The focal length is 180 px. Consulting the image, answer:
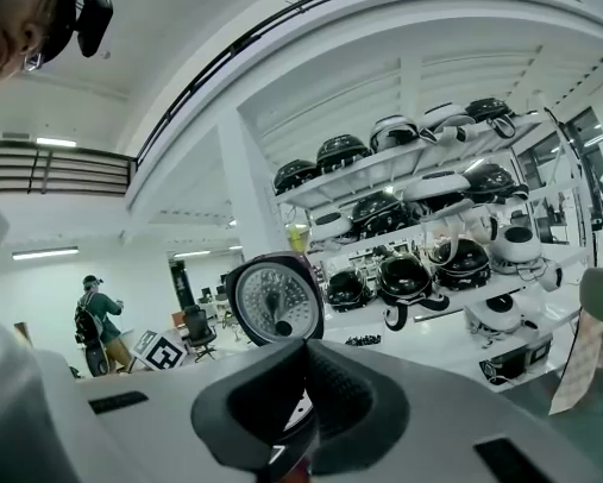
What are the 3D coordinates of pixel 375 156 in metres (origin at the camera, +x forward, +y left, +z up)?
(0.894, -0.397, 0.468)

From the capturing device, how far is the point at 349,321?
3.359 ft

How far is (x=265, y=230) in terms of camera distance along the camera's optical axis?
1079 mm

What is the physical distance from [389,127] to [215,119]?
1.310 meters

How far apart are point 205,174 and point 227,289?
239.8 cm

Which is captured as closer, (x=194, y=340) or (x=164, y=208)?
(x=164, y=208)

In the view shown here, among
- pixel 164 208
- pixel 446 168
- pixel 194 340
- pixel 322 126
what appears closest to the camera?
pixel 446 168

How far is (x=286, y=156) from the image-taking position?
2515 millimetres

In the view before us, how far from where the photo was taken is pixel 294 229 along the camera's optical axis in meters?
1.163

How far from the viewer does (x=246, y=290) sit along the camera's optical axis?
465 millimetres

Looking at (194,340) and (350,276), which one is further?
(194,340)

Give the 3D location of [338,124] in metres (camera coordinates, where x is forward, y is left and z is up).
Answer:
(2.051, -0.458, 1.491)

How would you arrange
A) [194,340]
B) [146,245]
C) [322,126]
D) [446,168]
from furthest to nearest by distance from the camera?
[146,245], [194,340], [322,126], [446,168]

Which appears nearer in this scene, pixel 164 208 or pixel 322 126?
pixel 322 126

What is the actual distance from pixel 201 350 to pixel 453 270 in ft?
14.908

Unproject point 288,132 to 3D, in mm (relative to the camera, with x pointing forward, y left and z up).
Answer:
(2010, 161, 1320)

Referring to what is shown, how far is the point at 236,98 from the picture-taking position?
1.166 meters

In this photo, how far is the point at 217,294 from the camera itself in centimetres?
545.7

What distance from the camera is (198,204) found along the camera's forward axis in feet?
10.044

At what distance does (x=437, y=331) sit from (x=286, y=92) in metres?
2.154

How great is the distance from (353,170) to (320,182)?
0.203 meters

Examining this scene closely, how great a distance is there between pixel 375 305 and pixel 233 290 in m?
0.956

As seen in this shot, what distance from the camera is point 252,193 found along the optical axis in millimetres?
1101
